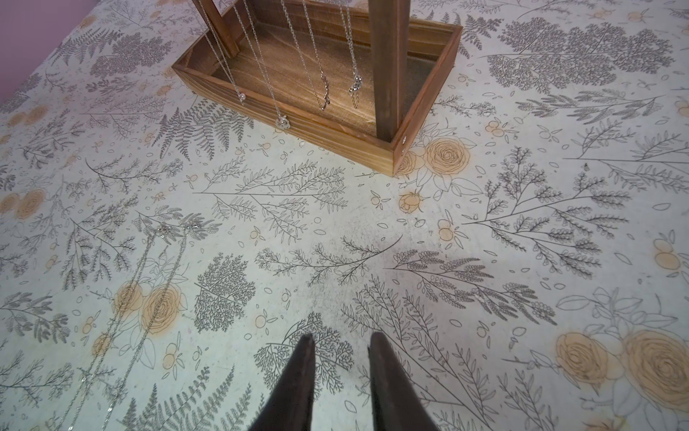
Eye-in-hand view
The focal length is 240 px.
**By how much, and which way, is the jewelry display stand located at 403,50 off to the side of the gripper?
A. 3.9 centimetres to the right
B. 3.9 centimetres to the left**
A.

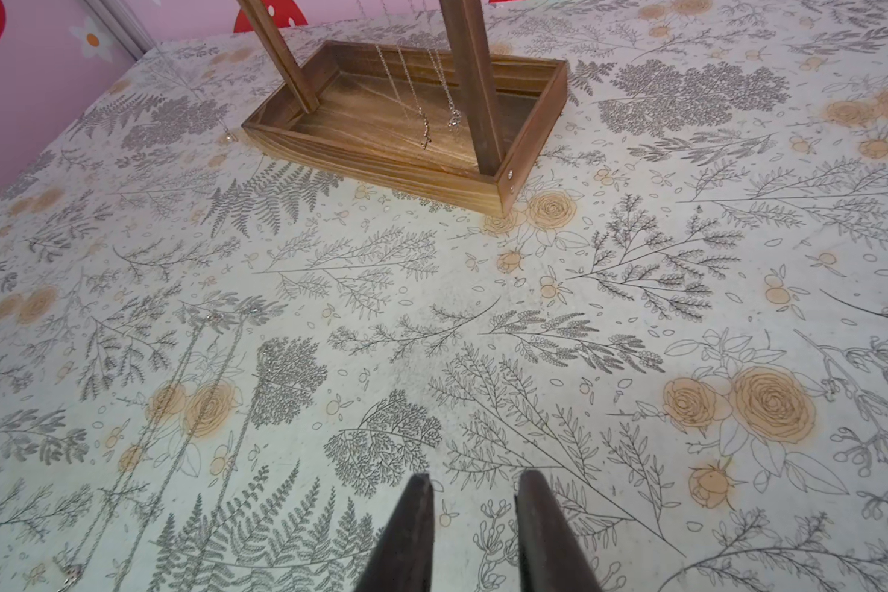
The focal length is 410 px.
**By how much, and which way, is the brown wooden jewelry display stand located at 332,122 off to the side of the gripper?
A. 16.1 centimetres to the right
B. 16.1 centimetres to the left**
B.

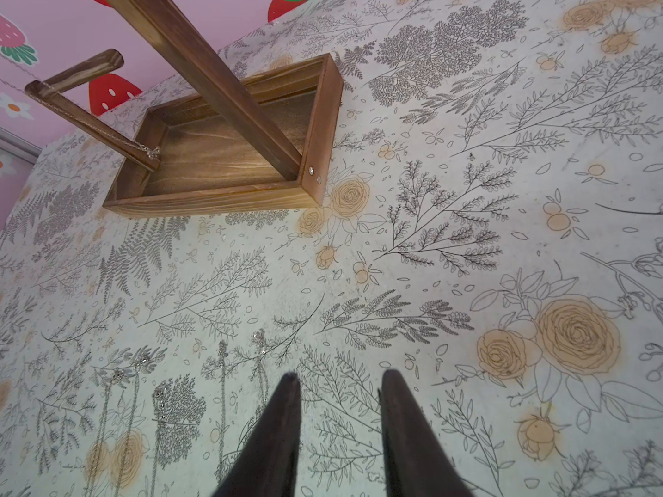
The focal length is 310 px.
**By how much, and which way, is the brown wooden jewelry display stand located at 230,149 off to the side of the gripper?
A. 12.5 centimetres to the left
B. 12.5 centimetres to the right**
A.

